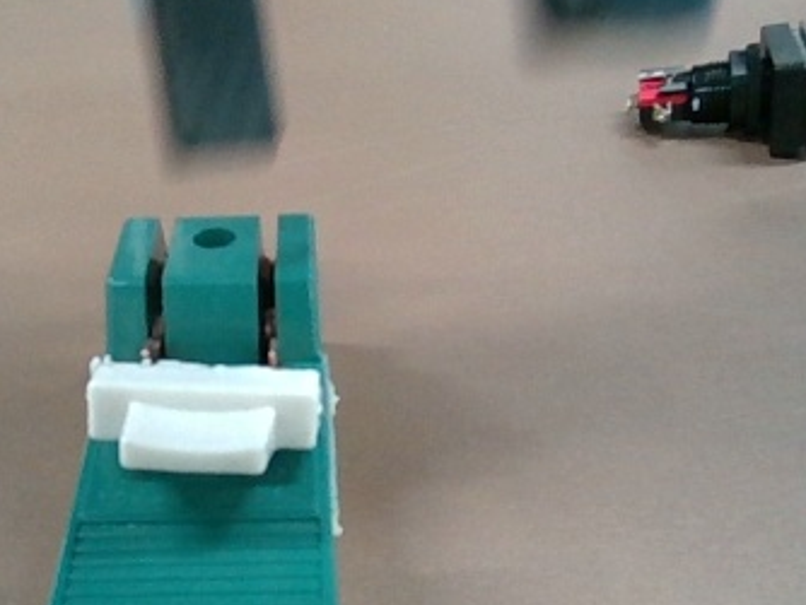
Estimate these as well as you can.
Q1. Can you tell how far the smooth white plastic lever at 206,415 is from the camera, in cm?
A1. 16

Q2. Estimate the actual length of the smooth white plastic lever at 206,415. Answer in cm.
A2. 4

